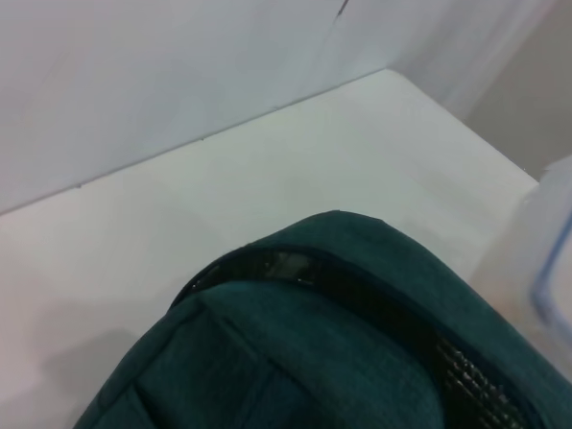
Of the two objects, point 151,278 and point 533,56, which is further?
point 533,56

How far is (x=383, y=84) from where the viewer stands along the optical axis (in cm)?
76.8

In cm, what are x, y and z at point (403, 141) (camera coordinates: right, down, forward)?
(13.8, -8.6, 69.2)

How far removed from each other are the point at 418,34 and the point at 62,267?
0.586m

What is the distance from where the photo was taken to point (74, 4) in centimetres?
30.3

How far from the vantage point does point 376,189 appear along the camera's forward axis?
0.600 meters

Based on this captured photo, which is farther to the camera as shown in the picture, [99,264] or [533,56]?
[533,56]

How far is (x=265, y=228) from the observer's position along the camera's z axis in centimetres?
49.0

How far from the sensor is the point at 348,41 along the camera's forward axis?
0.624 metres

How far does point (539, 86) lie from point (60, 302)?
4.697ft

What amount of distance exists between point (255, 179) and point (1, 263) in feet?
0.753

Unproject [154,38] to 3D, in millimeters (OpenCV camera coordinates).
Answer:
(-84, -112, 373)

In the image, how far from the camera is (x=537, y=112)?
1.531m

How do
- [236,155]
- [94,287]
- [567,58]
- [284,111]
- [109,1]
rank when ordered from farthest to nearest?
[567,58], [284,111], [236,155], [94,287], [109,1]

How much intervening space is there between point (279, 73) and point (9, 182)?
27.4 cm

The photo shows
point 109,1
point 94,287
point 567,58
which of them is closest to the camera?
point 109,1

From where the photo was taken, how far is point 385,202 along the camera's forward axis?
0.592 metres

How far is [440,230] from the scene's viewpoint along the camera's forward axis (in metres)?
0.599

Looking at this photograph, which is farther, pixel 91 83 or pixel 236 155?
pixel 236 155

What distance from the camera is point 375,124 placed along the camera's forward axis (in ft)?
2.264

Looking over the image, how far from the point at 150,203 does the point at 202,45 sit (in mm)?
126

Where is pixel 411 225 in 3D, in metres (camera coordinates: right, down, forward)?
(0.124, 0.011, 0.585)

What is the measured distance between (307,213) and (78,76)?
0.800 ft
